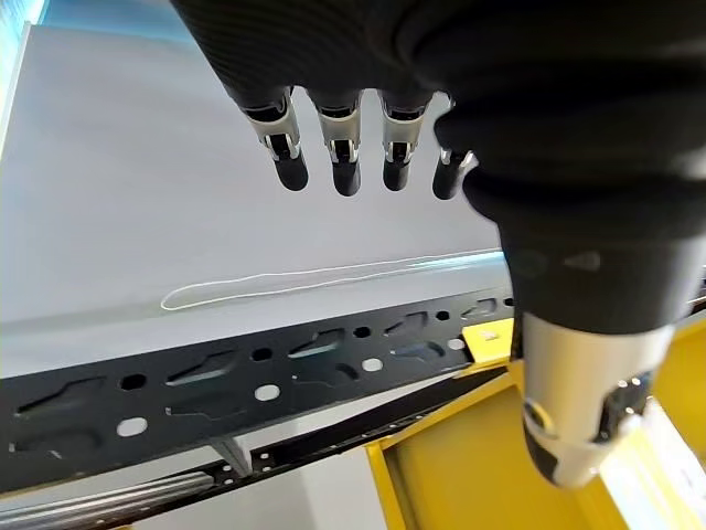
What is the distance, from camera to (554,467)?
0.286ft

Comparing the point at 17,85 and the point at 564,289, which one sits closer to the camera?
the point at 564,289

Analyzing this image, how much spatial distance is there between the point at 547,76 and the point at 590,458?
0.082 meters

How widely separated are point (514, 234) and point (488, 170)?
0.013 meters

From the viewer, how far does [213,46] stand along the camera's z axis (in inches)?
2.97

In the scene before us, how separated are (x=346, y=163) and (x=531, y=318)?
148 millimetres

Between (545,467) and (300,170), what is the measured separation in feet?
0.535

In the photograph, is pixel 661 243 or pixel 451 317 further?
pixel 451 317

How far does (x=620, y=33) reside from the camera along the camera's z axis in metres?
0.042

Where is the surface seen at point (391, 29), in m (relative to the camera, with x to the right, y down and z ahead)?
(0.005, -0.045, 0.061)

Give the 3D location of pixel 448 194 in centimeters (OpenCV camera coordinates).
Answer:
(4.9, -5.0, 19.3)

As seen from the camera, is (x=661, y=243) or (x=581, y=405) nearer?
(x=661, y=243)

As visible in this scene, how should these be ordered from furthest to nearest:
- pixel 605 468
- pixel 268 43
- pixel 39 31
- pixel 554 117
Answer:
pixel 39 31
pixel 605 468
pixel 268 43
pixel 554 117

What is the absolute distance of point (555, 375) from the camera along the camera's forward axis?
0.073 metres

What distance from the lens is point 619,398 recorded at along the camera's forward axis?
0.232ft

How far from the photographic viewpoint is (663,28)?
40 mm

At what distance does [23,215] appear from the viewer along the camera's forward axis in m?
0.841

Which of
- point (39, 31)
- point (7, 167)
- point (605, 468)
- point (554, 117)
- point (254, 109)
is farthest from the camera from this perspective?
point (39, 31)

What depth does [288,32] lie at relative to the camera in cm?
6.9

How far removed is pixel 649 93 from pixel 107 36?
1.681 meters

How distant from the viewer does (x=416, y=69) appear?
6.5 centimetres

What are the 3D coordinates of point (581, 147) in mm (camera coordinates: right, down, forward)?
(31, -19, 49)

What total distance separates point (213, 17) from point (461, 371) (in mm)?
163
